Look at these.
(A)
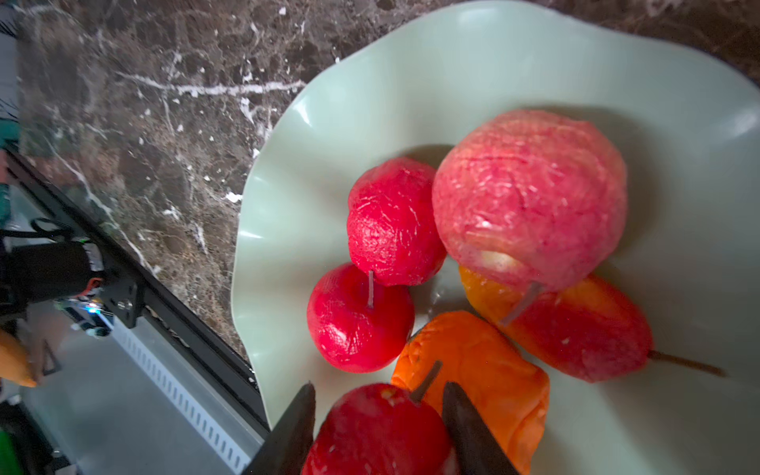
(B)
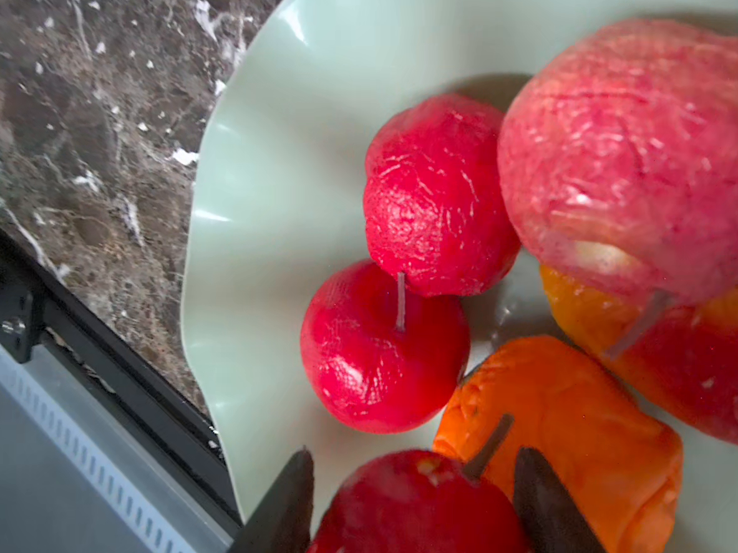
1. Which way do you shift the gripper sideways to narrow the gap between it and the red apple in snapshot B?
right
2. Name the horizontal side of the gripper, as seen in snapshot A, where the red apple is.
right
